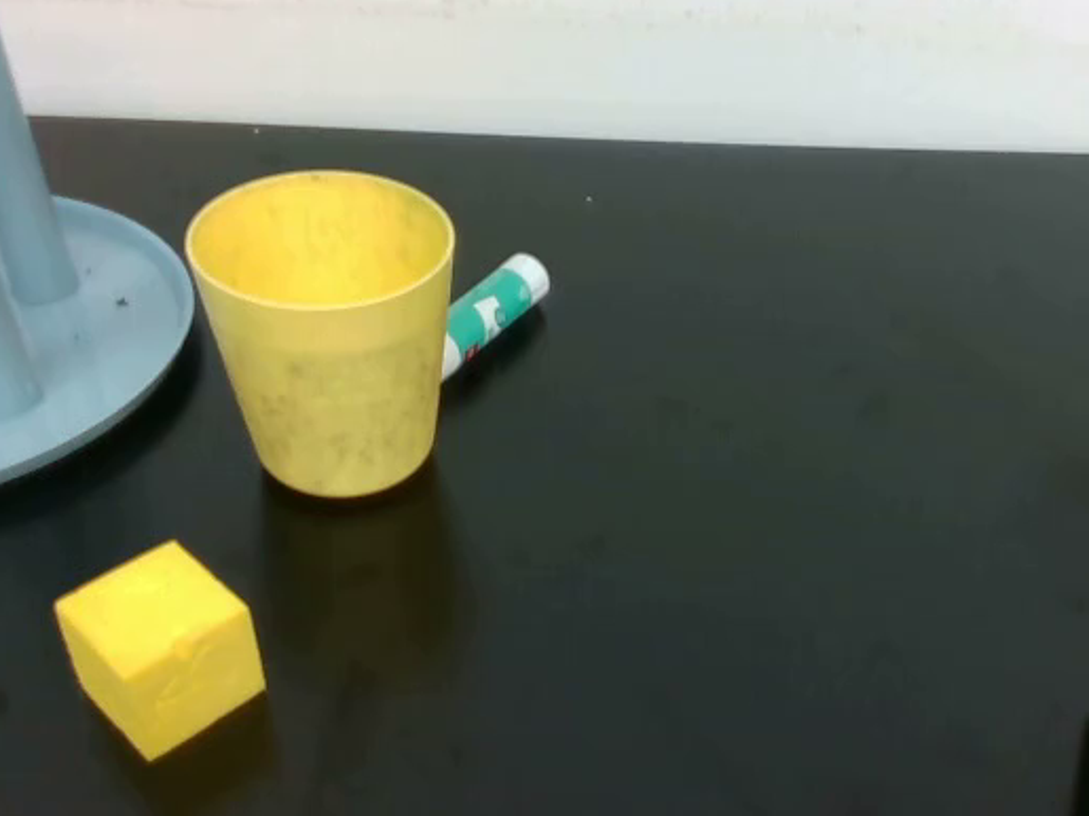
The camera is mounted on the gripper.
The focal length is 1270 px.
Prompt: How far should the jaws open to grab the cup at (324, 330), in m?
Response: Roughly 0.065 metres.

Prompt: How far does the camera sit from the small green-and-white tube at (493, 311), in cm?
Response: Roughly 46.9 centimetres.

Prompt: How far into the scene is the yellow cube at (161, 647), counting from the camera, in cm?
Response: Roughly 31.5 centimetres.

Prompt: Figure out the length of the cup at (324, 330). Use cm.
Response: Roughly 10.2 centimetres.

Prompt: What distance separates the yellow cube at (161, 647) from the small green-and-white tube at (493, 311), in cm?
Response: Roughly 19.3 centimetres.

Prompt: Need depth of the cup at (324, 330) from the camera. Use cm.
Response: Roughly 35.5 centimetres.

